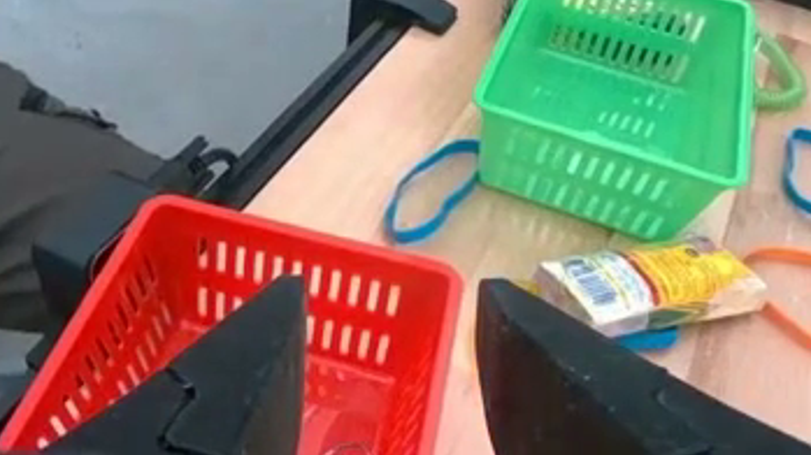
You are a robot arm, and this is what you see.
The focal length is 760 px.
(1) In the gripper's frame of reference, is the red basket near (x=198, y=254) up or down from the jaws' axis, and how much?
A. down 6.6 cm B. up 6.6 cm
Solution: A. down 6.6 cm
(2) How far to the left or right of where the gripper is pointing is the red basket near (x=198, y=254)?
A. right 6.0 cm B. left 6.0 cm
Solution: B. left 6.0 cm
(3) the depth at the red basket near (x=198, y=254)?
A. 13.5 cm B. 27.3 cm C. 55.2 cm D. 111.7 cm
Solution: B. 27.3 cm
